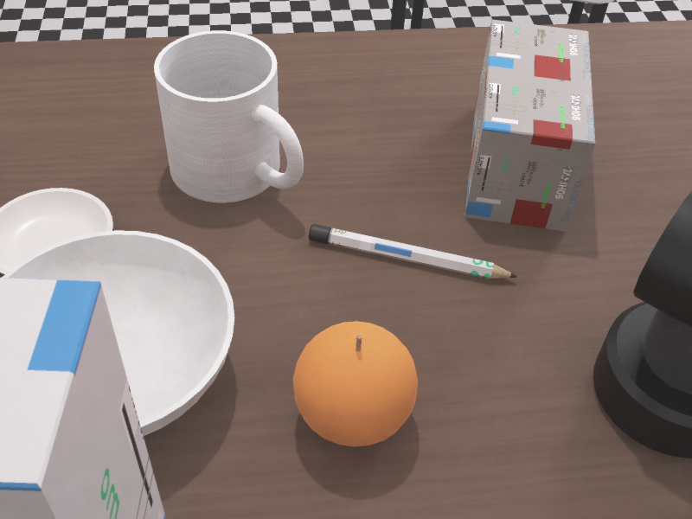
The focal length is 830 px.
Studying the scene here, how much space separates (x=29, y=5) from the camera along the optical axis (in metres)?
2.258

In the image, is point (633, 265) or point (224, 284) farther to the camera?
point (633, 265)

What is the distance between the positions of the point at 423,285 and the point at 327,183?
4.11 inches

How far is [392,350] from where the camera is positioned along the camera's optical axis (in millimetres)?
395

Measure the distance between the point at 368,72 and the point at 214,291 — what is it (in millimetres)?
268

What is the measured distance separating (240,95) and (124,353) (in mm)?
160

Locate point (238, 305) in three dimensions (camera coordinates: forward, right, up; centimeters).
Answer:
(47.8, -6.2, -2.7)

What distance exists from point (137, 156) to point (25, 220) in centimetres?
8.9

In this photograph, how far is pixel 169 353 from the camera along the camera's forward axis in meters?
0.449

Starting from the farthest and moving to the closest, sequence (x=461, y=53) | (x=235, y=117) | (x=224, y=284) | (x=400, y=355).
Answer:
(x=461, y=53)
(x=235, y=117)
(x=224, y=284)
(x=400, y=355)

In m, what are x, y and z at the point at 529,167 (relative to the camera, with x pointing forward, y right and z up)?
(0.495, 0.110, 0.055)

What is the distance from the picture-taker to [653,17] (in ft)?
7.671

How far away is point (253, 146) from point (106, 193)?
0.343 ft

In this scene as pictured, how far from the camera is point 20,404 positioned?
0.663 ft

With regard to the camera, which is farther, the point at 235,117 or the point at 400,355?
the point at 235,117

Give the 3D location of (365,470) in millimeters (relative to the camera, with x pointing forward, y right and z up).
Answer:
(410, 10, -105)

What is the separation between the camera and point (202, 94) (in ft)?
1.814

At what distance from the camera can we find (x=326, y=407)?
1.262 feet

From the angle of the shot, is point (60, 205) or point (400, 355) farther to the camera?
point (60, 205)

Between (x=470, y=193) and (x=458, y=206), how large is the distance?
2.5 centimetres

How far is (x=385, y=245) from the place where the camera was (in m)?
0.501

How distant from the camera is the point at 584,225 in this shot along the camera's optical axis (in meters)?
0.533

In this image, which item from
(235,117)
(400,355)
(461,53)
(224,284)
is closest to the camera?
(400,355)
